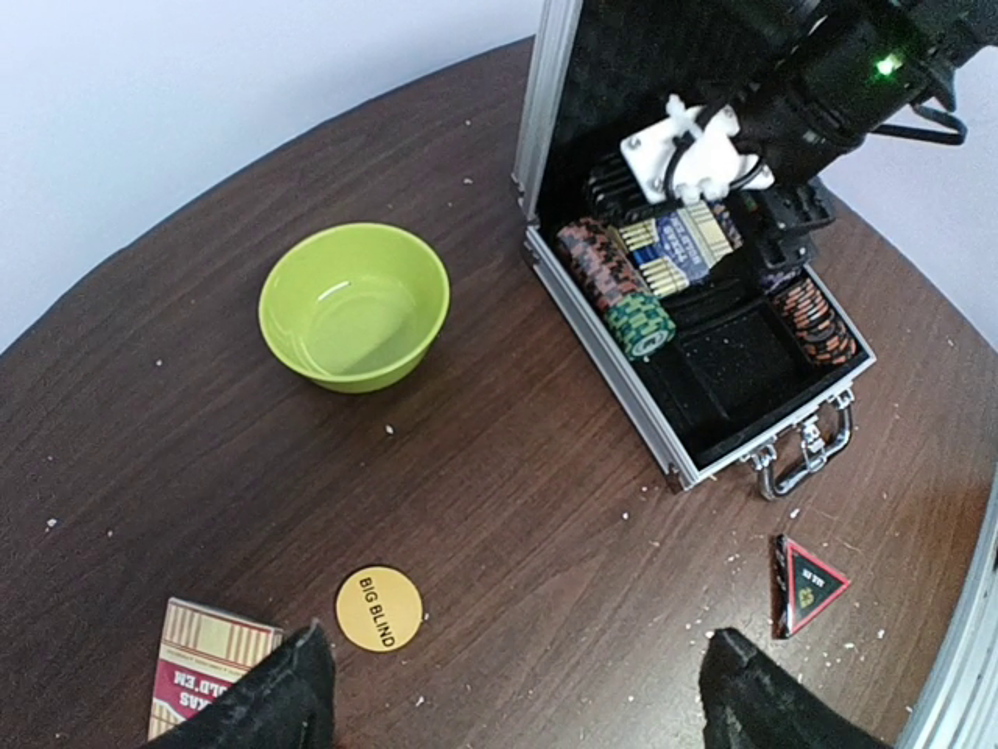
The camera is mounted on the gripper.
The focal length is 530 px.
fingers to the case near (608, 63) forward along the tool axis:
9.3 inches
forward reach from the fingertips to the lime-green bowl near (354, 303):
10.5 inches
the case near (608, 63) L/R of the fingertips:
right
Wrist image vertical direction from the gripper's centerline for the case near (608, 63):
up
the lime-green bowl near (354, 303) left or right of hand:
left
